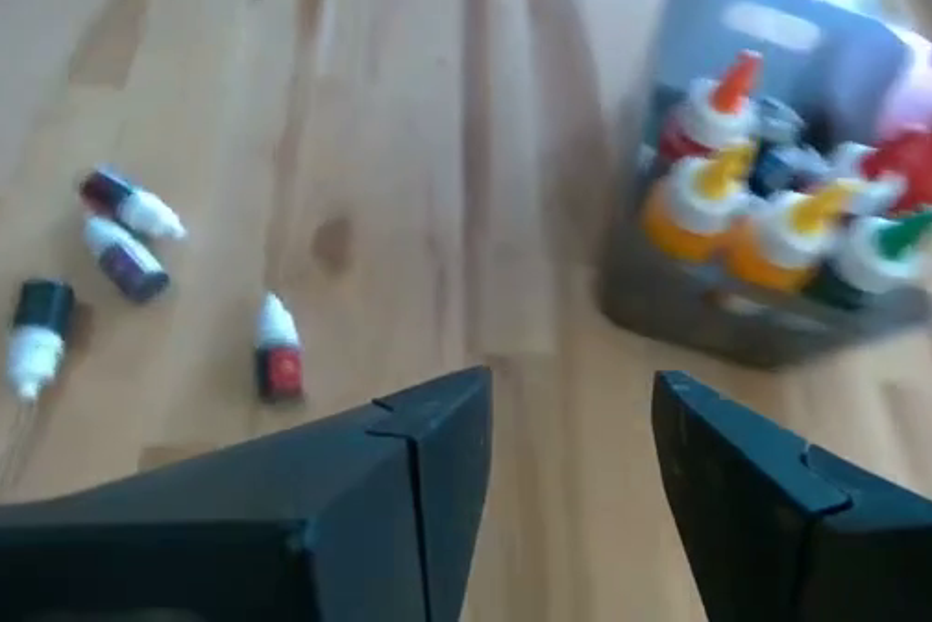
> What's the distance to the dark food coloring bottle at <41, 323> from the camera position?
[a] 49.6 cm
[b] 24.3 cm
b
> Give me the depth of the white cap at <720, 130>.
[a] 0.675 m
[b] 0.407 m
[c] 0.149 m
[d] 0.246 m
d
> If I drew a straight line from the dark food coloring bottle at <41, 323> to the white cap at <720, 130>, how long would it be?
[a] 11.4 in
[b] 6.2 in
a
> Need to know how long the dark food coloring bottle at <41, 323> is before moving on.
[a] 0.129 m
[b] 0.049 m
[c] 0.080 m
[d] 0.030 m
b
